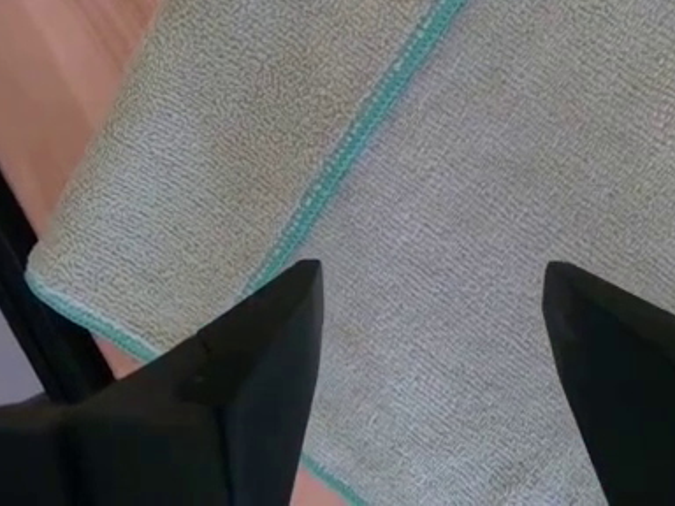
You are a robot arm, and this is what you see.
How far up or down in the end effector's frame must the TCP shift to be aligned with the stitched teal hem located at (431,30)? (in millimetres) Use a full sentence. For the arm to point straight at the stitched teal hem located at (431,30), its up/down shift in the gripper's frame is 40 millimetres up.
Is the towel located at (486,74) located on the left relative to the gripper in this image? No
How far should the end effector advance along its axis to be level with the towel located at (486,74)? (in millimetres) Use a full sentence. The approach depth from the fingertips to the towel located at (486,74) is about 75 millimetres.
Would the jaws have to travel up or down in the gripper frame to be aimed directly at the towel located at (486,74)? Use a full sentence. To aim directly at the towel located at (486,74), the end effector must shift, in its own frame, up.
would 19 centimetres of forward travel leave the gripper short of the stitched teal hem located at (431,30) No
